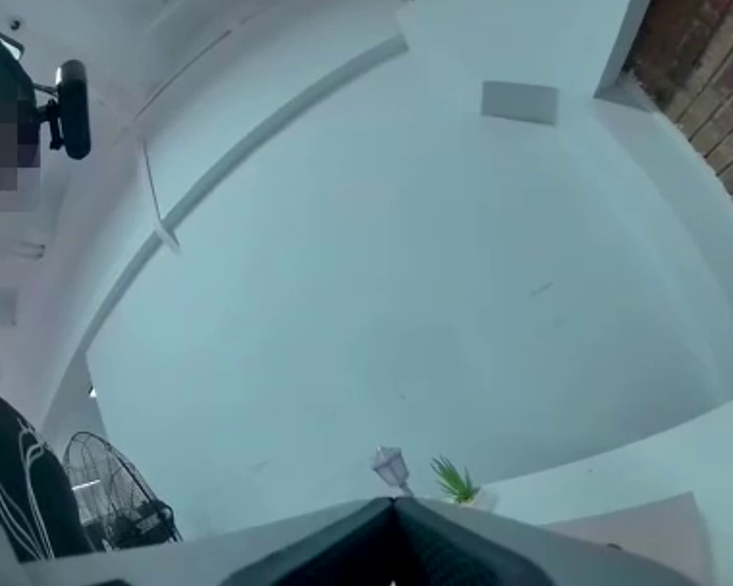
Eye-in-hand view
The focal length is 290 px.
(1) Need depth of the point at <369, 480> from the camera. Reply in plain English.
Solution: 73 cm or so.
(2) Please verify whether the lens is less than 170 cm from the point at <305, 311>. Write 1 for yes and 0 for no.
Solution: 1
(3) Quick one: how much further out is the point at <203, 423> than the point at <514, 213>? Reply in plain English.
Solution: By about 22 cm.
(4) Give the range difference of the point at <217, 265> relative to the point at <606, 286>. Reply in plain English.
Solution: Roughly 44 cm farther from the camera.
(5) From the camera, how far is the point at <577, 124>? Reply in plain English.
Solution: The point at <577, 124> sits about 65 cm away.
